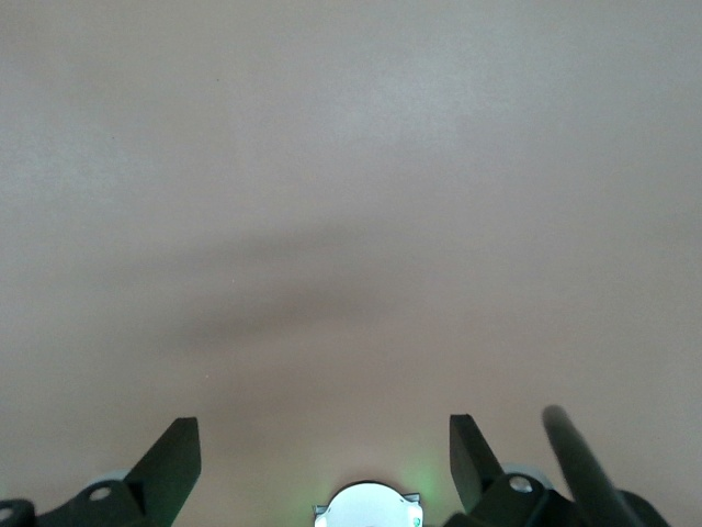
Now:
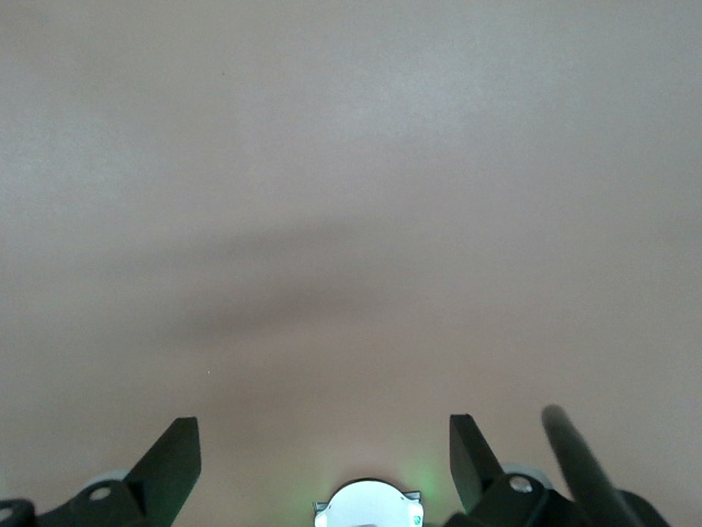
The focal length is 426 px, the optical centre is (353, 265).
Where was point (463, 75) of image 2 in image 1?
[455, 77]
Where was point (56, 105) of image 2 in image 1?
[53, 113]
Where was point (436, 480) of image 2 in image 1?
[435, 482]
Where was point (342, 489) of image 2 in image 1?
[342, 491]
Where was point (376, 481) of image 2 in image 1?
[375, 483]
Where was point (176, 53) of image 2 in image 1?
[170, 60]
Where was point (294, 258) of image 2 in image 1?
[290, 261]
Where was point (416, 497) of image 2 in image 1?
[415, 500]
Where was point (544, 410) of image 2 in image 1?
[545, 410]
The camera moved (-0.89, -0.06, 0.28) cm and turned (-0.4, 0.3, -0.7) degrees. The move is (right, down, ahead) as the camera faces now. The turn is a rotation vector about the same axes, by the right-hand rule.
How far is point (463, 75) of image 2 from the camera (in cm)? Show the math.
Same point in image 1: (455, 77)
Lens distortion: small
With the camera's turn undone = (455, 77) rotated by (0.4, -0.3, 0.7) degrees = (455, 75)
Disparity in x = 455 - 463 = -8 px, too small to triangulate
Depth: about 56.2 cm
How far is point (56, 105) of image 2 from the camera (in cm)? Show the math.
Same point in image 1: (53, 113)
Lens distortion: small
With the camera's turn undone = (53, 113) rotated by (0.4, -0.3, 0.7) degrees = (51, 105)
Disparity in x = 51 - 56 = -5 px, too small to triangulate
Depth: about 57.8 cm
